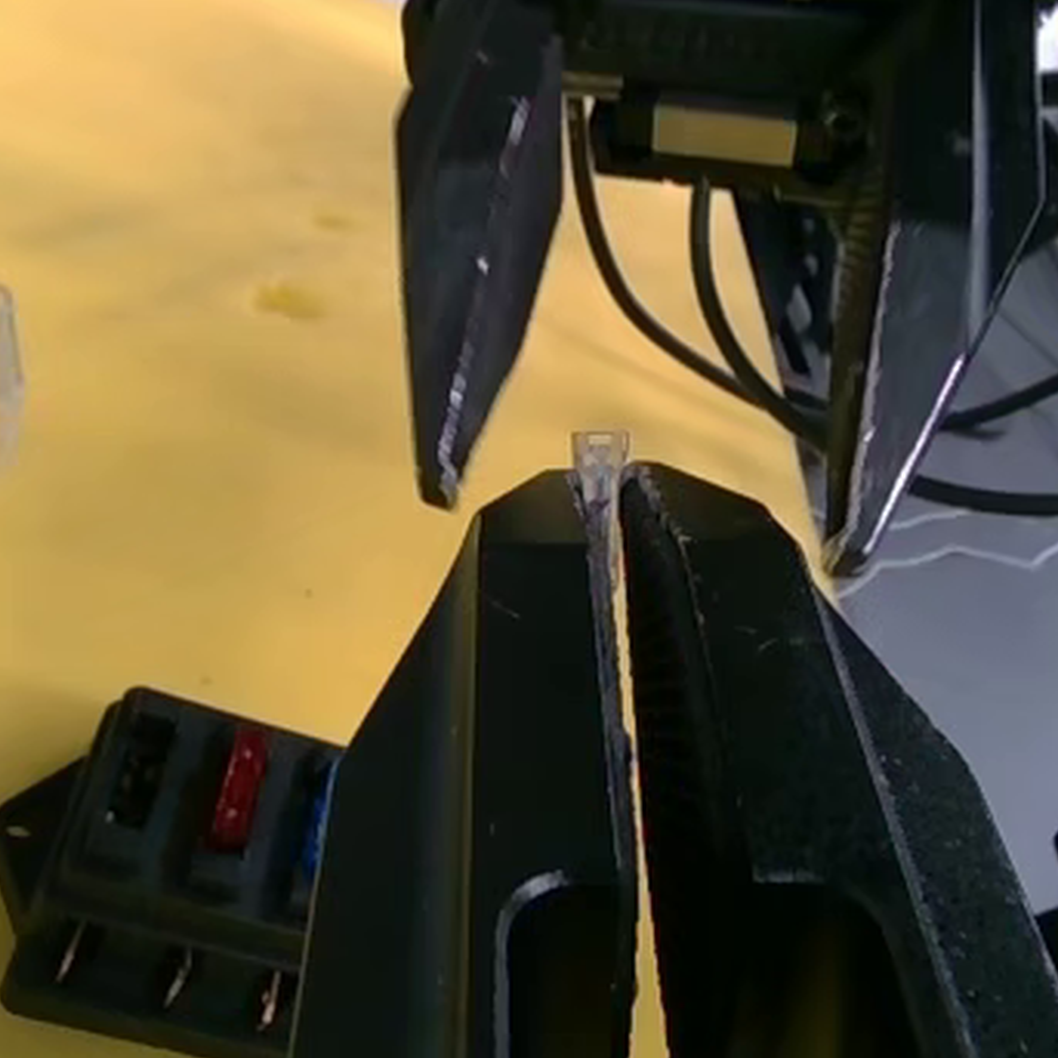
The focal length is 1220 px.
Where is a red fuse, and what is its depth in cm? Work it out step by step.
Location: (235, 800)
Opposite edges: (224, 849), (255, 729)
Apparent size = √((255 - 224)² + (849 - 729)²) = 124 px
Actual size ≈ 1.9 cm
Depth = focal length × actual size / apparent size = 1220 × 1.9 / 124 = 18.7 cm
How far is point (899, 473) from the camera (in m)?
0.103
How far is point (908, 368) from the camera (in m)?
0.109
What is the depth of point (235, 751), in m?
0.186
